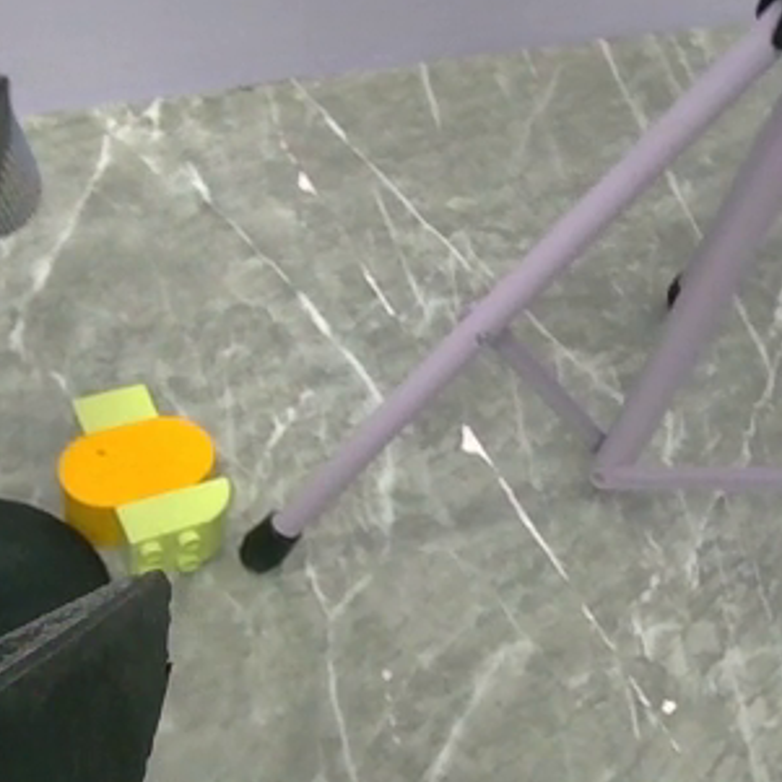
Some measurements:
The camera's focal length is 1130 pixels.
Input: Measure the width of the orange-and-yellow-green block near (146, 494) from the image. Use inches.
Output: 3 in or so.
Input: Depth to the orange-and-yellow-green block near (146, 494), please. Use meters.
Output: 0.46 m or so.
